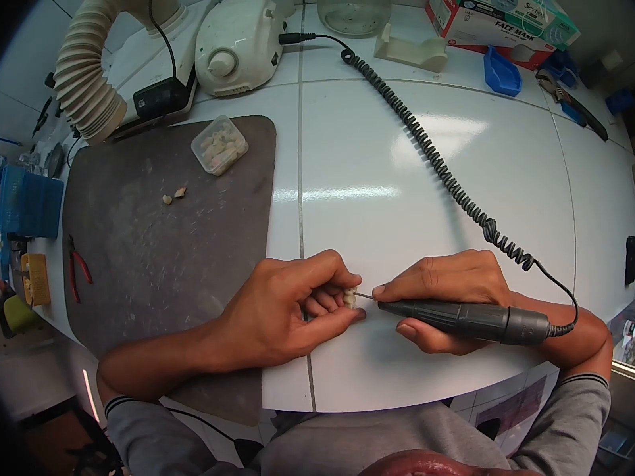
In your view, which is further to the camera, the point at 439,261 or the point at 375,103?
the point at 375,103

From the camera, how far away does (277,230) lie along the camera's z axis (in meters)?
0.25

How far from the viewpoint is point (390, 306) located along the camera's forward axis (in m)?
0.19

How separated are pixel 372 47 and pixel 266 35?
141 millimetres

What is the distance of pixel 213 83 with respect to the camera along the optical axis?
0.744ft

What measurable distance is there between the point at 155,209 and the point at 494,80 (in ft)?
1.59

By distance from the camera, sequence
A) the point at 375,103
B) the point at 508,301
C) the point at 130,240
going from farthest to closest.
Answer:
the point at 130,240
the point at 375,103
the point at 508,301

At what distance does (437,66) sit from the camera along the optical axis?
0.22 m

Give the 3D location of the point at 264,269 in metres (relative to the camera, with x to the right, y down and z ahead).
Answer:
(-0.043, 0.025, 0.191)

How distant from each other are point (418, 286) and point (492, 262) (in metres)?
0.07

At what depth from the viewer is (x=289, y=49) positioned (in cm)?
25.4

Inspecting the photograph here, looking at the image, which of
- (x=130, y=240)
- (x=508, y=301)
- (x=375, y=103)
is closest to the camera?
(x=508, y=301)

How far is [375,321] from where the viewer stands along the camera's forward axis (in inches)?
9.11

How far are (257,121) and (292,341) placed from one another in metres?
0.23

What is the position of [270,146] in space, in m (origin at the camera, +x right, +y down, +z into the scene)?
(-0.052, -0.097, 0.247)

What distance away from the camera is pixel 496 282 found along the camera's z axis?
143mm

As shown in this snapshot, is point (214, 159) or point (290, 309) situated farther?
point (214, 159)

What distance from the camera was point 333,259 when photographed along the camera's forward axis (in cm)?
19.2

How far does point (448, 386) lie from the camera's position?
0.22 metres

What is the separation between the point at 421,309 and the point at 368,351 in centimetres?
9.4

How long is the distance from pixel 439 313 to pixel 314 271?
0.10 m

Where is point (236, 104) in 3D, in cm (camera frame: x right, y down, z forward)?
(-10.4, -16.3, 25.9)

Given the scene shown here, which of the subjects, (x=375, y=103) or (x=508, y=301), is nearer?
(x=508, y=301)
